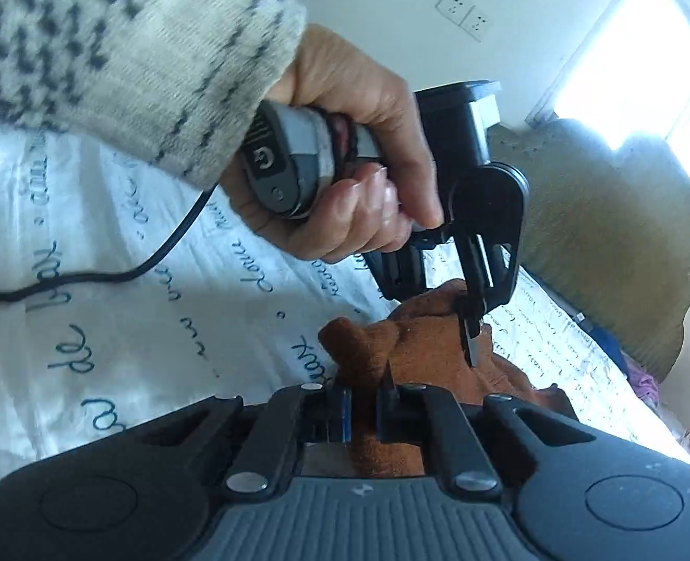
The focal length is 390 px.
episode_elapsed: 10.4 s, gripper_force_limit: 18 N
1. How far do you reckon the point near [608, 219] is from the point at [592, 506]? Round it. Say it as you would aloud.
One hundred forty-nine centimetres
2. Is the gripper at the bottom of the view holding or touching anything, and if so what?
Yes, it has a bunched-up piece of brown cloth at its jaws.
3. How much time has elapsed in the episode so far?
10.4 s have elapsed in the episode.
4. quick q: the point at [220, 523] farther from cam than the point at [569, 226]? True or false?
False
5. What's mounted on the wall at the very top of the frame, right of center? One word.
Outlets
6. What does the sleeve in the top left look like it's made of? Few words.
Knitted fabric
